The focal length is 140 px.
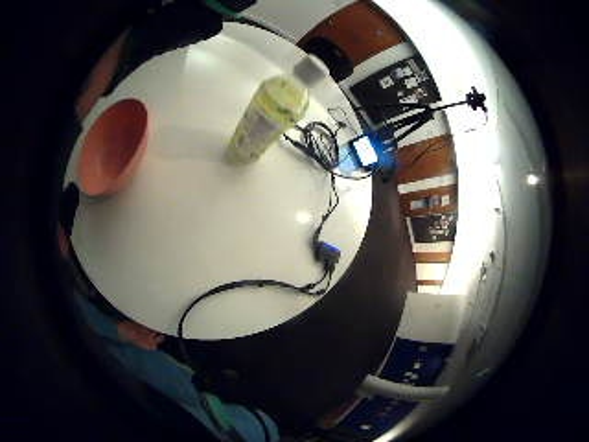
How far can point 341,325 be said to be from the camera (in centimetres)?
121.5

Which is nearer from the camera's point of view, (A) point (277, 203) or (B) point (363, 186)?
(A) point (277, 203)

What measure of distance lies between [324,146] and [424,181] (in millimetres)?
3640

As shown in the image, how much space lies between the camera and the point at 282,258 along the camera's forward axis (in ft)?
0.95

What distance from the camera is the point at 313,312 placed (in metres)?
1.09

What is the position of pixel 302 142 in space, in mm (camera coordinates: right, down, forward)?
(11, -205, 379)

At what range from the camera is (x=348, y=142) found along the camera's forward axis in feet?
1.86

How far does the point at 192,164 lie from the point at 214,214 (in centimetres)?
9.9

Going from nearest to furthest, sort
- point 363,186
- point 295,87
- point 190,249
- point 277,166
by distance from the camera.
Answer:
1. point 295,87
2. point 190,249
3. point 277,166
4. point 363,186

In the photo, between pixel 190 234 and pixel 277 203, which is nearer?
pixel 190 234

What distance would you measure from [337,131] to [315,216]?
40.9cm

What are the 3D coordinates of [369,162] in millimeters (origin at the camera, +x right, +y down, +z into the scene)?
(311, -222, 556)

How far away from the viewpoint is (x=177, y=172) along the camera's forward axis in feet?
0.59

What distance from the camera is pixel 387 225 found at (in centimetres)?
212.7

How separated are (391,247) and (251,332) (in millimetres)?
2540

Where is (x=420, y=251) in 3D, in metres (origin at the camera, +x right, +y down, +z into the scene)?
(3.245, 1.029, 2.851)

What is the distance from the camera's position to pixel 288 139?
327 millimetres

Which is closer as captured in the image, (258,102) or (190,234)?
(258,102)

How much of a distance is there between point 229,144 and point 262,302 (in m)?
0.32

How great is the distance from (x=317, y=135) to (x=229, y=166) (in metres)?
0.33

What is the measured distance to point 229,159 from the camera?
24.2cm

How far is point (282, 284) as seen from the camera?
264 millimetres

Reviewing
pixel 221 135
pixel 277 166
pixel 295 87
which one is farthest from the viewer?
pixel 277 166
